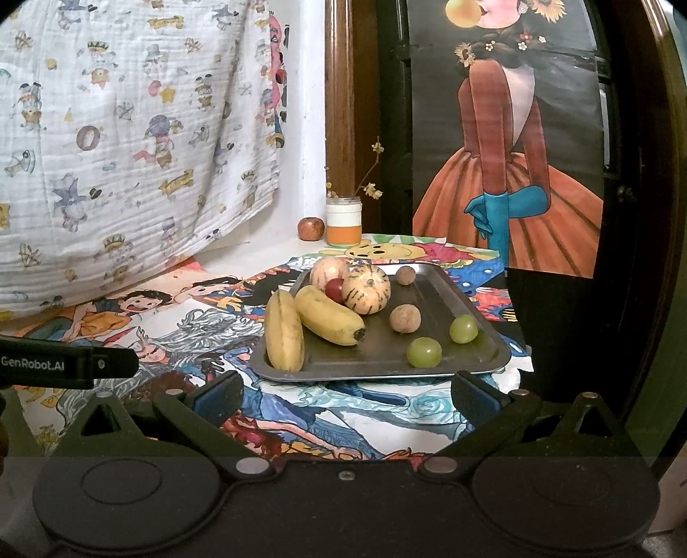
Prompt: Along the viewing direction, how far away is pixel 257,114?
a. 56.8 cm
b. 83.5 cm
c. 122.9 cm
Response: a

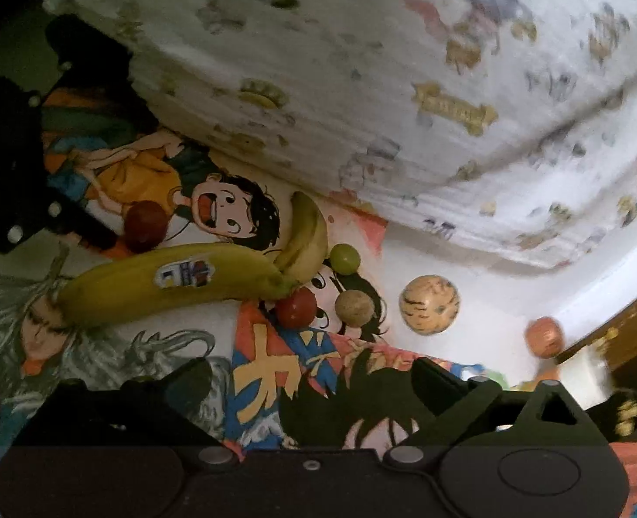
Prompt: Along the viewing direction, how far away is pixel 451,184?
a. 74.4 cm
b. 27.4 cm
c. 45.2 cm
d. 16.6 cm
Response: b

